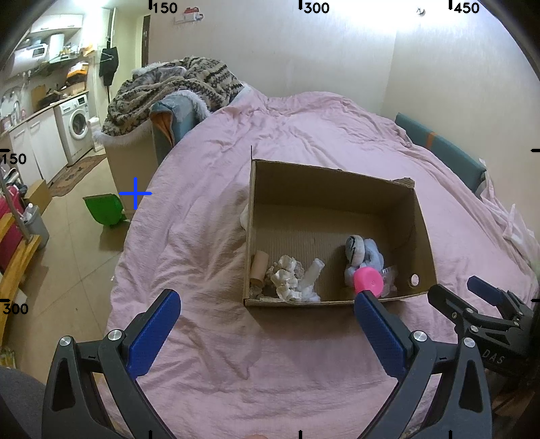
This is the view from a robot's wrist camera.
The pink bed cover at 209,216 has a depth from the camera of 386 mm.
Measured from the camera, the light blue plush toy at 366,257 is 284 mm away.
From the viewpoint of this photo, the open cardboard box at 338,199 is 343 mm away.
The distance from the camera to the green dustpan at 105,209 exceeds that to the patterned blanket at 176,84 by 347 mm.
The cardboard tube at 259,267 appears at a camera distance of 294 mm.
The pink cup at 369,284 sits 240 mm from the camera.
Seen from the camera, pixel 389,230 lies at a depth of 364 mm.
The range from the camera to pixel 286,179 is 302 mm.
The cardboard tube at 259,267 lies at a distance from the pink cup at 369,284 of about 154 mm.
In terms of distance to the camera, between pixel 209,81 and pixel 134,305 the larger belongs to pixel 209,81.
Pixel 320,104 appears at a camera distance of 1277 mm.
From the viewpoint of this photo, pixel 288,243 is 335 mm away.
